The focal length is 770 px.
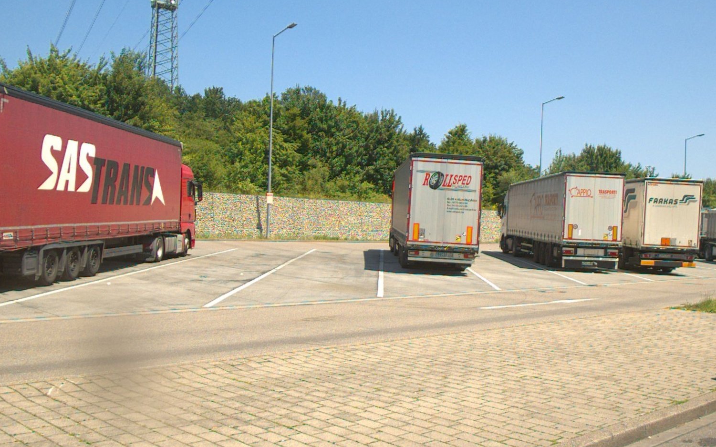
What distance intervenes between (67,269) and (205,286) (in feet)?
10.6

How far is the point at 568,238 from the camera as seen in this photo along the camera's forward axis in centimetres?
3165

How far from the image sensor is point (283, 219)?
49.9m

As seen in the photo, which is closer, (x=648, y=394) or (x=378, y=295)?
(x=648, y=394)

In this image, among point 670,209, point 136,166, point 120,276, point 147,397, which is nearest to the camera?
point 147,397

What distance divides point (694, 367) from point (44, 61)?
42.2 meters

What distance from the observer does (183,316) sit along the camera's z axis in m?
14.0

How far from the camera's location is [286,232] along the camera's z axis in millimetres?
49858

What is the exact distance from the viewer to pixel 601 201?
31670mm

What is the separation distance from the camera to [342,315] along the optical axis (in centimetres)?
1419

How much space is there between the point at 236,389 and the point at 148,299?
10353 millimetres

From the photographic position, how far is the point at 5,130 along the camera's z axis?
15.5 m

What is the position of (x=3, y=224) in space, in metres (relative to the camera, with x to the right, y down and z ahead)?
(-6.96, 0.03, 15.53)

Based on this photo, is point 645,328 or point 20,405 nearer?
point 20,405

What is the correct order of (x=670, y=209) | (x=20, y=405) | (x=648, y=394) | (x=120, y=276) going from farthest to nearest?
(x=670, y=209), (x=120, y=276), (x=648, y=394), (x=20, y=405)

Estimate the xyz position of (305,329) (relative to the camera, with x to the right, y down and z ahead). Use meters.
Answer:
(-0.81, 1.57, 12.06)

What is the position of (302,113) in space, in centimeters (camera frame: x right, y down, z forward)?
(-411, -779, 5764)

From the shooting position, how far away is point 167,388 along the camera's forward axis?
266 inches

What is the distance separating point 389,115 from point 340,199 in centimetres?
1020

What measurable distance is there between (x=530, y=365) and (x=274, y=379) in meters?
2.89

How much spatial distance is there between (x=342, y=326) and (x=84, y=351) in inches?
170

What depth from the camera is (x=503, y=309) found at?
15835 mm

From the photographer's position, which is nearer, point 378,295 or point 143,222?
point 378,295
